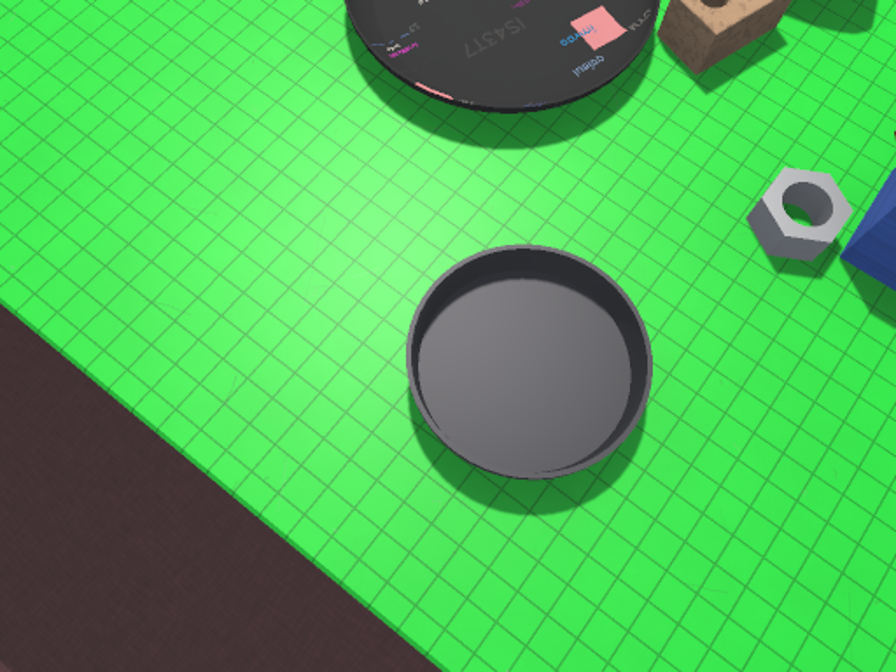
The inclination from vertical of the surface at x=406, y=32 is 90°.
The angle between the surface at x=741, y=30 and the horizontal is 89°.
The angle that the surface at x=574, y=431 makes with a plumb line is 90°.
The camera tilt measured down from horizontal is 69°.
